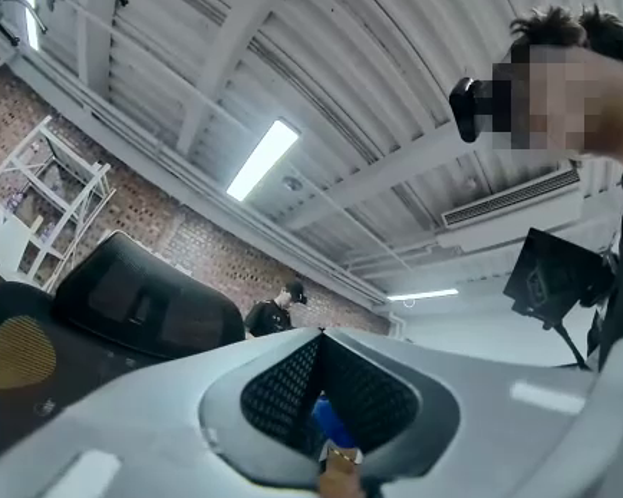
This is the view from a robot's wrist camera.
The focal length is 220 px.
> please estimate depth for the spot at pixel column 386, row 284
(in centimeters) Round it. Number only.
430
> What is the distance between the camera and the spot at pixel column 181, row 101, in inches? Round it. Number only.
74
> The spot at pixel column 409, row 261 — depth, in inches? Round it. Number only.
125
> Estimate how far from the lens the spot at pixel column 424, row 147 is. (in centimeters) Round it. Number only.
155
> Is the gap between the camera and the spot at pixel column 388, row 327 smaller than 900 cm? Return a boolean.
True
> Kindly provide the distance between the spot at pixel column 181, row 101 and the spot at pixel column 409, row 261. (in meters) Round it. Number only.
3.73
